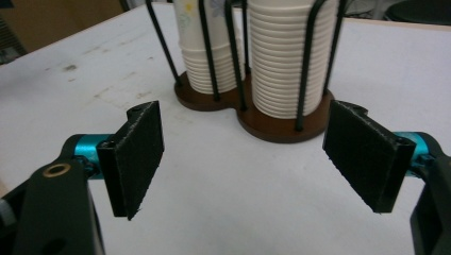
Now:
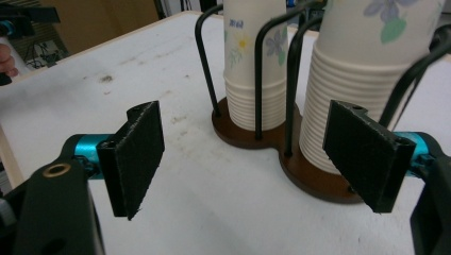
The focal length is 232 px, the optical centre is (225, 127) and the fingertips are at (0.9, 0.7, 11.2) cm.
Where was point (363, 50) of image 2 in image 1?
out of view
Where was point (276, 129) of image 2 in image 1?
[232, 90]
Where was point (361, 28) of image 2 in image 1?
out of view
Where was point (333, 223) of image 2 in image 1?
[283, 159]
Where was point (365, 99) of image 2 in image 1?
[292, 38]
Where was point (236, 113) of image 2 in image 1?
[194, 78]
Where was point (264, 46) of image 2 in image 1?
[207, 7]
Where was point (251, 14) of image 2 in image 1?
out of view
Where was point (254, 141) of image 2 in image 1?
[214, 103]
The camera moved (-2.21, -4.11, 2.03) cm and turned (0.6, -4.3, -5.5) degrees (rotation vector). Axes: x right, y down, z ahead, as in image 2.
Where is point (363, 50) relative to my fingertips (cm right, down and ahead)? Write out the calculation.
In image 1: out of view, so can't triangulate
Depth by eye ≈ 13.8 cm
Right of the camera = (x − centre x) × depth ÷ focal length = (363 − 225) × 13.8 ÷ 232 = 8.2 cm
Down from the camera = (y − centre y) × depth ÷ focal length = (50 − 127) × 13.8 ÷ 232 = -4.6 cm
From the fingertips = (right, down, depth) − fingertips = (8.2, -4.6, 13.8) − (0.9, 0.7, 11.2) = (7.3, -5.3, 2.6) cm
Between the fingers? no
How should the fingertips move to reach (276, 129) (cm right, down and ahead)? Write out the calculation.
In image 1: (232, 90)
Lens distortion: small
Without the rotation = (232, 90) rotated by (-0.6, 4.3, 5.5) degrees = (253, 94)
Shift in y = 94 − 129 = -35 px
Pixels from centre = 94 − 127 = -33 px
Depth = (focal length × move down − pixels from centre × move ahead) ÷ shift = (232 × (-4.11) − (-33) × 2.03) ÷ (-35) = (-953.52 − (-66.99)) ÷ (-35) = -886.53 ÷ (-35) = 25.3 cm
Right of the camera = (x − centre x) × depth ÷ focal length = (276 − 225) × 25.3 ÷ 232 = 5.6 cm
Down from the camera = (y − centre y) × depth ÷ focal length = (129 − 127) × 25.3 ÷ 232 = 0.2 cm
From the fingertips = (right, down, depth) − fingertips = (5.6, 0.2, 25.3) − (0.9, 0.7, 11.2) = (4.7, -0.5, 14.1) cm
Between the fingers? no
